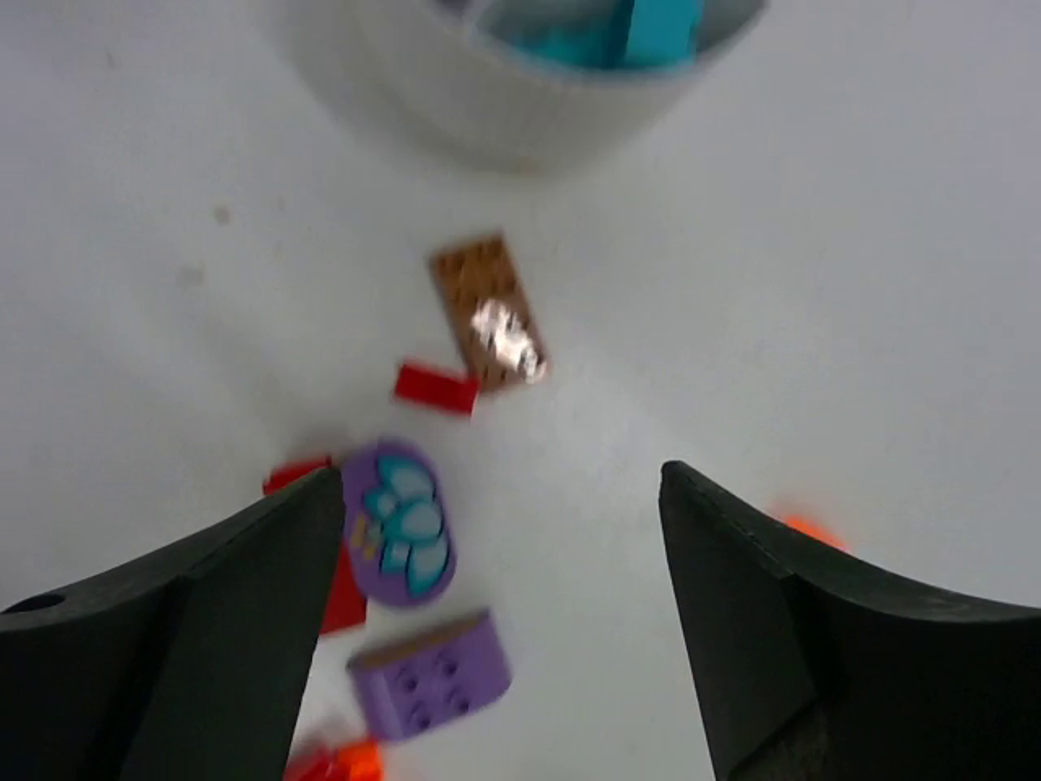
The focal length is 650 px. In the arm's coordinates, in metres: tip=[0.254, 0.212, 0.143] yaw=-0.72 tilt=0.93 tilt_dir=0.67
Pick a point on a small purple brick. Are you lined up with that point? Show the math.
Small purple brick: at (417, 684)
Where the gripper would land if lowered vertically: (446, 451)
Error right in the image ≈ -0.015 m
Error up in the image ≈ -0.089 m
Image right, in the arm's axes = (cos(yaw), sin(yaw)) = (cos(-0.72), sin(-0.72)) = (0.752, -0.659)
Image up, in the arm's axes = (-sin(yaw), cos(yaw)) = (0.659, 0.752)
Move = error right × image right + error up × image up = -0.015 × (0.752, -0.659) + (-0.089) × (0.659, 0.752) = (-0.070, -0.057) m
Goal = tip + move = (0.254, 0.212) + (-0.070, -0.057) = (0.184, 0.155) m
Distance to move = √((-0.070)² + (-0.057)²) = 0.090 m
Lined up (within 0.02 m)? 0.090 ≥ 0.02, so no
